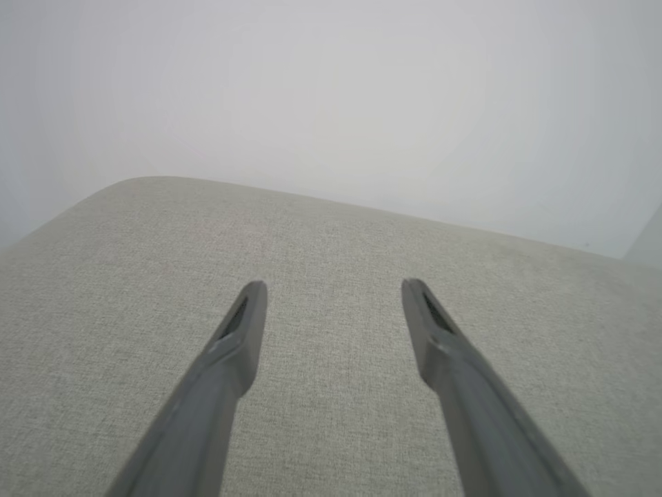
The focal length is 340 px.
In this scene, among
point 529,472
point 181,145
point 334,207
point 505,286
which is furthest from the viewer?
point 181,145

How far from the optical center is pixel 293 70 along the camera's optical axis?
1.897ft

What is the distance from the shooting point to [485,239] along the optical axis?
1.600 feet

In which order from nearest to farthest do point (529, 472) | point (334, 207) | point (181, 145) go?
point (529, 472)
point (334, 207)
point (181, 145)

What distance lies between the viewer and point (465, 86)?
58.7cm

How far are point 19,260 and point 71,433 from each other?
21.2 centimetres

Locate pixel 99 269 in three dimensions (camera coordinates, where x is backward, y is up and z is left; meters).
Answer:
(-0.315, -0.019, 0.212)

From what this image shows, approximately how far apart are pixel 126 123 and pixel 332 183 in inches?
15.86

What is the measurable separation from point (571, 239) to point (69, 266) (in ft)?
2.936

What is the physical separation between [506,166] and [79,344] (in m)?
0.715

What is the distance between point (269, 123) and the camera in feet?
2.067

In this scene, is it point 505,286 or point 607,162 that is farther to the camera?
point 607,162

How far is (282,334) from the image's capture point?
0.901 feet

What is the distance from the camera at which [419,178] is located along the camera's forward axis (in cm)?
68.2

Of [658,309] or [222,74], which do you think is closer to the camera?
[658,309]

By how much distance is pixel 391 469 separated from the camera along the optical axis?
211mm

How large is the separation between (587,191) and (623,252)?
20.7 cm

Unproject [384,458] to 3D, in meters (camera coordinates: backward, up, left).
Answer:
(-0.214, -0.130, -0.033)

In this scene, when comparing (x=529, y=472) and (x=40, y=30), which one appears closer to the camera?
(x=529, y=472)

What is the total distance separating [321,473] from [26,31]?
78.6 centimetres

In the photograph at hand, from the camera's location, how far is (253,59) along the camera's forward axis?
0.569m

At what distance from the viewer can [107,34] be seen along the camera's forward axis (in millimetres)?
548

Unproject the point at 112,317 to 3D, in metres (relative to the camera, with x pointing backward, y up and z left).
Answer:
(-0.268, -0.053, 0.170)
